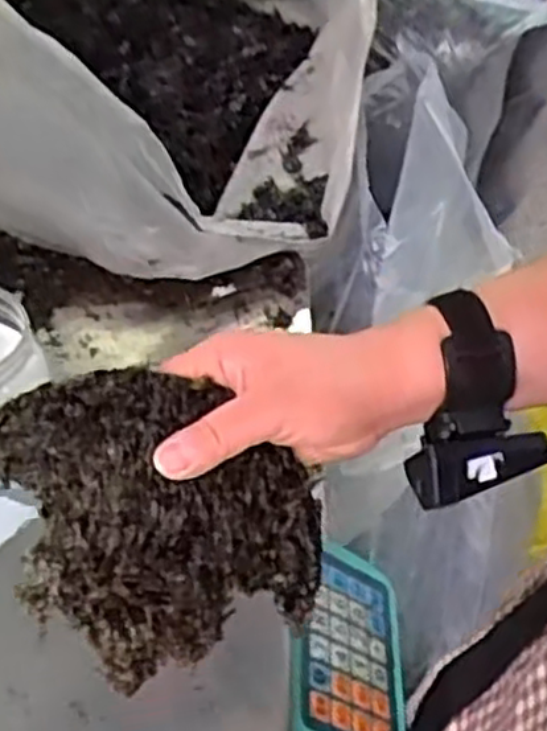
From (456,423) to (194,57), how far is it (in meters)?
0.83

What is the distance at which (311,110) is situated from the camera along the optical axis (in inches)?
43.25

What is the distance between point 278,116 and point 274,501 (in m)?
0.72

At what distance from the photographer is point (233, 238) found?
96.8 centimetres

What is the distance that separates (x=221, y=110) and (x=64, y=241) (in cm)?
26.6

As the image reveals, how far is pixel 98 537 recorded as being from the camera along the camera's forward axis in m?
0.41

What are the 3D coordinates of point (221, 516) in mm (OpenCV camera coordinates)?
(-25, 72, 445)

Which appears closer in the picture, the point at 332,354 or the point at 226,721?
the point at 332,354

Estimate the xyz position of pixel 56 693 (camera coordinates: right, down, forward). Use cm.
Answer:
(-11.1, 16.8, 48.0)

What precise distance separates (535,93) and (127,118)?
829mm

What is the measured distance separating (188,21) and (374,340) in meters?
0.89

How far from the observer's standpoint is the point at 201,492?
1.441ft

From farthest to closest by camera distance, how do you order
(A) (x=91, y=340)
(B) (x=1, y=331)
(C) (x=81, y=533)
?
(A) (x=91, y=340), (B) (x=1, y=331), (C) (x=81, y=533)

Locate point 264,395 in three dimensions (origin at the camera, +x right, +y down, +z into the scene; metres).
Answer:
(-0.004, 0.014, 0.419)

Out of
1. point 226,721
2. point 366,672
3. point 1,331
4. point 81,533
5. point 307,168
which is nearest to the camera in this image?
point 81,533

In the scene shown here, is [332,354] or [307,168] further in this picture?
[307,168]

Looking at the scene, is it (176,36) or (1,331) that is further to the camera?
(176,36)

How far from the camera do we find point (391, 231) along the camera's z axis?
1046mm

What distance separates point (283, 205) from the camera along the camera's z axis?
1022 mm

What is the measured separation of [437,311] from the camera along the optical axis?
0.46m

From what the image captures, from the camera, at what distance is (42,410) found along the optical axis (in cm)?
39.9

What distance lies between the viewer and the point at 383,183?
4.381 feet

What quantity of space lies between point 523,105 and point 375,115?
1.008 ft
